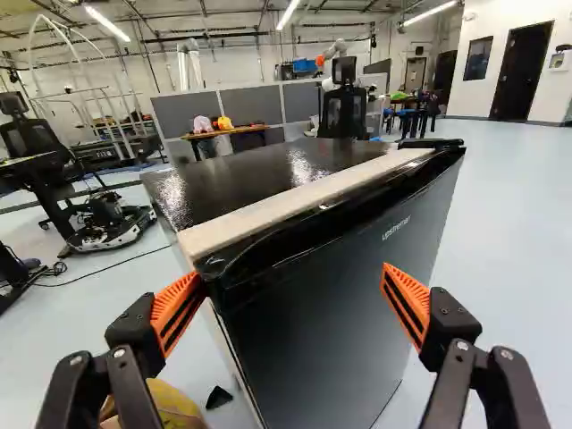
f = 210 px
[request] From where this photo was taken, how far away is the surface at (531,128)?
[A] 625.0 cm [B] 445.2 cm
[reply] B
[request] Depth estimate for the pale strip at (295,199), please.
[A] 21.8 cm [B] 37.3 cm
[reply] A
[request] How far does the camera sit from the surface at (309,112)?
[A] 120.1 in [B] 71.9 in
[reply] A
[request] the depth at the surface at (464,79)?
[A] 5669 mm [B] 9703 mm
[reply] A
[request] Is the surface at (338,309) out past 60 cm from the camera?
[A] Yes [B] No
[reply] B
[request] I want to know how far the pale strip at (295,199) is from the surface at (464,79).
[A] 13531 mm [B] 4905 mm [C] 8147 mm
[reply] C
